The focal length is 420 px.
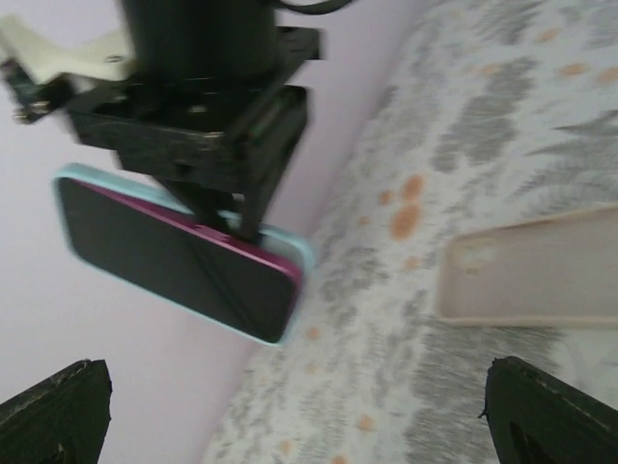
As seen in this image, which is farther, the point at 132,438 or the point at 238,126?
the point at 132,438

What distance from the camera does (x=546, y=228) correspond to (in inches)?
11.84

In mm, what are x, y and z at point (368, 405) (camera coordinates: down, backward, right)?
(145, -352, 49)

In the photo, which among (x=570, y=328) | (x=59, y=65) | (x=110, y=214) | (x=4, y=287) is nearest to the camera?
(x=59, y=65)

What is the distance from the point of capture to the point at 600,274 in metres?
0.258

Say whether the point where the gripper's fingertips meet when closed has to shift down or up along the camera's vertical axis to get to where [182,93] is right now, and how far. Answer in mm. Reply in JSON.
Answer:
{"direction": "up", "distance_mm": 83}

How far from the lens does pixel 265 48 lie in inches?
5.77

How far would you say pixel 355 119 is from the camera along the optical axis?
0.584 m

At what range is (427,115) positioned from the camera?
48.0 cm

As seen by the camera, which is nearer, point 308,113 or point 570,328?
point 308,113

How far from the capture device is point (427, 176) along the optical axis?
43.2 centimetres

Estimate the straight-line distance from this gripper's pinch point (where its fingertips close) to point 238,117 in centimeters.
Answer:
8.3

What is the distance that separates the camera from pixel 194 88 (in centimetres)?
14.4

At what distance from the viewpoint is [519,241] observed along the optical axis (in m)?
0.313

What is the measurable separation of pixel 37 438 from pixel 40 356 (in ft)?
1.440

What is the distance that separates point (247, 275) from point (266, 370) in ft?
1.036

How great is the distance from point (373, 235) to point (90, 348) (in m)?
0.334

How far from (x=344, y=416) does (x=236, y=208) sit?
240 mm

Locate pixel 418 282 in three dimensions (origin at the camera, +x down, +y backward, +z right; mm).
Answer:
(45, -374, 96)

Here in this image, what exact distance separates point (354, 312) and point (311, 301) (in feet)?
0.267

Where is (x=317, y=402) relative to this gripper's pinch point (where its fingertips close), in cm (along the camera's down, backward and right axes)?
(13.0, -30.7, 1.0)

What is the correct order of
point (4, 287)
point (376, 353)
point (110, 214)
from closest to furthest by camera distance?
point (110, 214), point (376, 353), point (4, 287)

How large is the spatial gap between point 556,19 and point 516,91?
2.95 inches

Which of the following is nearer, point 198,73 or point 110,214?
point 198,73

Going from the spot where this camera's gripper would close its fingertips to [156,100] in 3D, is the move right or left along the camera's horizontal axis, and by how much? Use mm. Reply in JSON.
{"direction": "left", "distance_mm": 50}

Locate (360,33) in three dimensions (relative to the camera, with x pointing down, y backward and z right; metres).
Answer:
(-0.271, -0.572, 0.070)

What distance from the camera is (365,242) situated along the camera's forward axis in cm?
46.3
